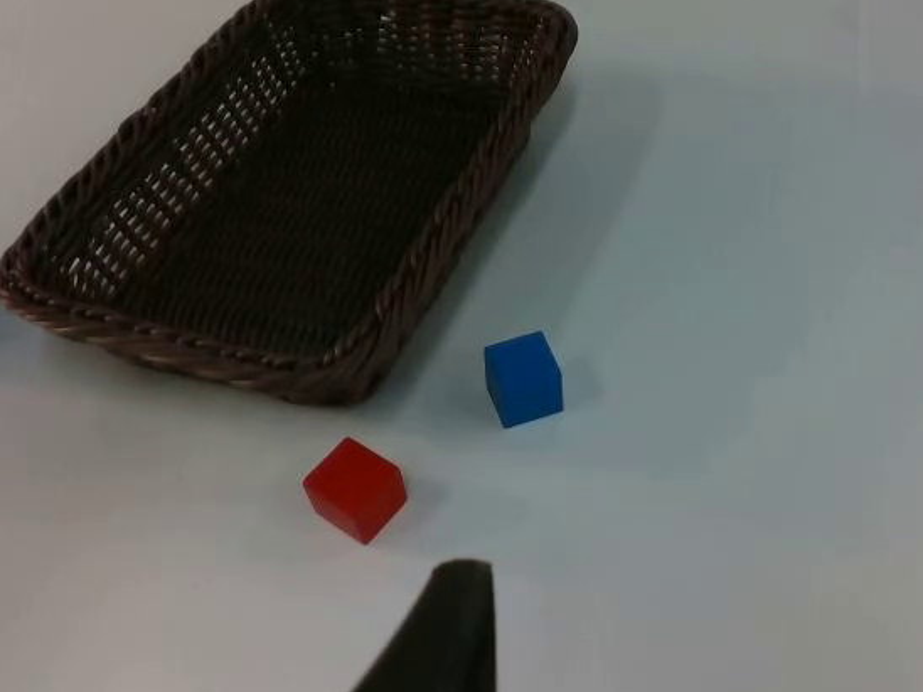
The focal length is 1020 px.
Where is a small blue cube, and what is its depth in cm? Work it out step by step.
Location: (526, 379)
Endpoints: (511, 339), (536, 420)
Apparent size = sqrt((536 - 511)**2 + (420 - 339)**2) = 85 px
Actual size ~ 4.0 cm
Distance from the camera = focal length * actual size / apparent size = 1020 * 4.0 / 85 = 48.0 cm
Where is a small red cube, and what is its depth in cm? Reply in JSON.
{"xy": [357, 489], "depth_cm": 43.1}
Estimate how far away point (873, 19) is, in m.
0.682
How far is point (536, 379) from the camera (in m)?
0.464
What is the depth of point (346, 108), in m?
0.628
